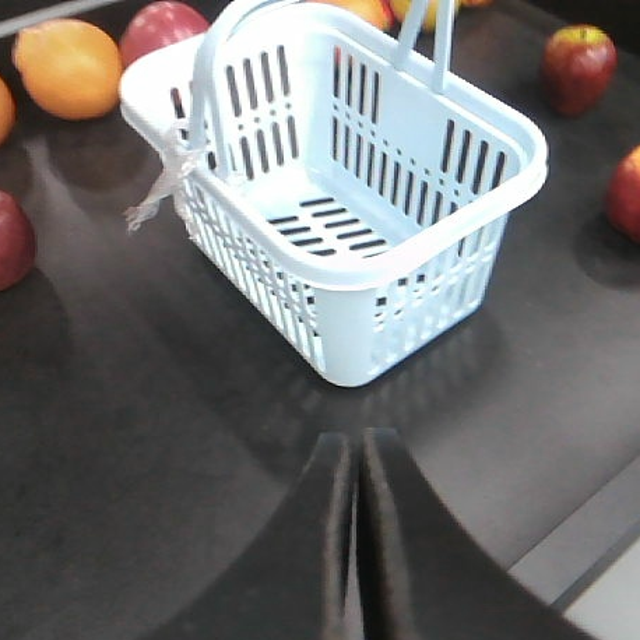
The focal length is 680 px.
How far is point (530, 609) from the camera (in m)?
0.067
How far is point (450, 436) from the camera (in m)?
0.466
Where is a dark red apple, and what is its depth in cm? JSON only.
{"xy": [162, 24], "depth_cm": 66.0}
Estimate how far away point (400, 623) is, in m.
0.065
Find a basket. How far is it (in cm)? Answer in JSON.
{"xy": [341, 173], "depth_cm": 62.1}
